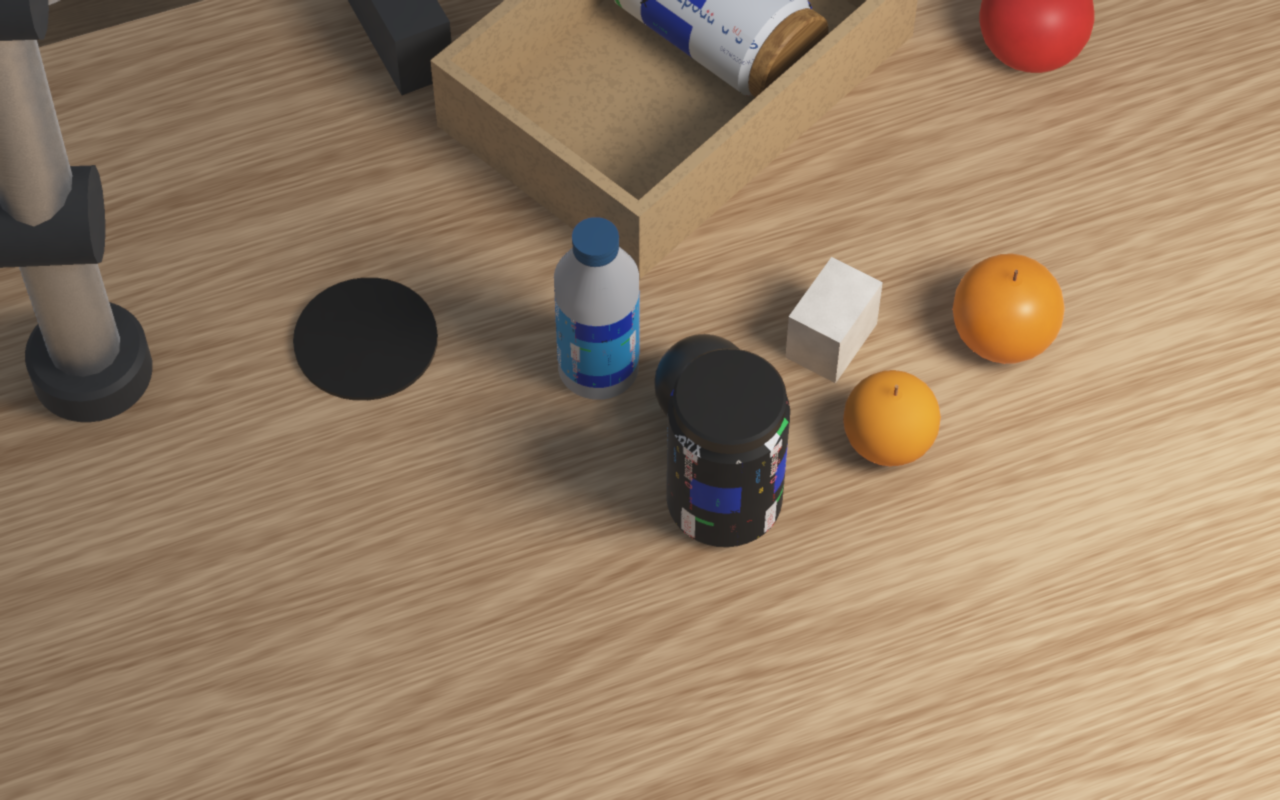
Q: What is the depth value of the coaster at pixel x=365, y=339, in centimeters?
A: 185 cm
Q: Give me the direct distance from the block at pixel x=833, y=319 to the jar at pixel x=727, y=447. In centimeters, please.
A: 18 cm
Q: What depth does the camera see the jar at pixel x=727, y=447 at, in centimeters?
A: 166 cm
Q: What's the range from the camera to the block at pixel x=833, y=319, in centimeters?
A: 180 cm
